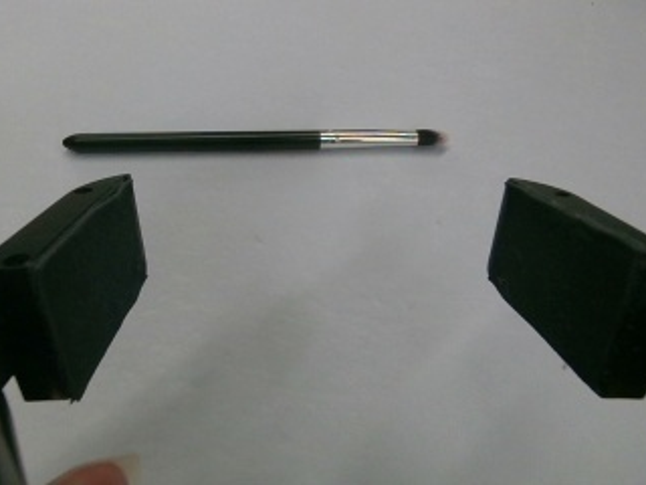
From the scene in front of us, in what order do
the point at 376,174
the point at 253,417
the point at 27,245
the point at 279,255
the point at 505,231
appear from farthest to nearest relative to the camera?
the point at 376,174, the point at 279,255, the point at 253,417, the point at 505,231, the point at 27,245

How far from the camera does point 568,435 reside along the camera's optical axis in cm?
13.7

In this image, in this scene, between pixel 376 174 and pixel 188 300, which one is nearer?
pixel 188 300

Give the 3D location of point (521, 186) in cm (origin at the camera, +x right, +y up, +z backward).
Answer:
(4.1, 1.2, -9.4)

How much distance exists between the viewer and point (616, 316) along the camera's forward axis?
0.073 m

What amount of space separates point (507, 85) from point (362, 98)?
0.069 meters

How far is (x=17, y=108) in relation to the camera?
0.175 meters

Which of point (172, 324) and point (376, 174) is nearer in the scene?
point (172, 324)

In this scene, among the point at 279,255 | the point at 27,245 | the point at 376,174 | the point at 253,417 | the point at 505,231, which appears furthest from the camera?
the point at 376,174

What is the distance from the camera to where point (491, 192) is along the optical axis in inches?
6.96

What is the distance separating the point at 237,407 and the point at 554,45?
22.5cm

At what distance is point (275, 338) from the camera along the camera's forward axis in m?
0.141

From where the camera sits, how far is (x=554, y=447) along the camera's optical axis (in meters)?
0.135

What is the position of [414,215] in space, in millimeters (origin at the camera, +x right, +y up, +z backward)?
(34, 10, -169)

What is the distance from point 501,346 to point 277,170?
0.102 metres

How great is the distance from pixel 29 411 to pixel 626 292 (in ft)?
0.483

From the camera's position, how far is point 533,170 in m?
0.184

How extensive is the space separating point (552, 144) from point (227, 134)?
5.40 inches

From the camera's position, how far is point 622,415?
0.467ft

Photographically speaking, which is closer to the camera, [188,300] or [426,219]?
[188,300]

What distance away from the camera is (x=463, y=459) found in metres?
0.130

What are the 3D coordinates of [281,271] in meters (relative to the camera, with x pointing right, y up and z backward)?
(-0.015, -0.010, -0.152)

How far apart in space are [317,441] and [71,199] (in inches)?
3.68
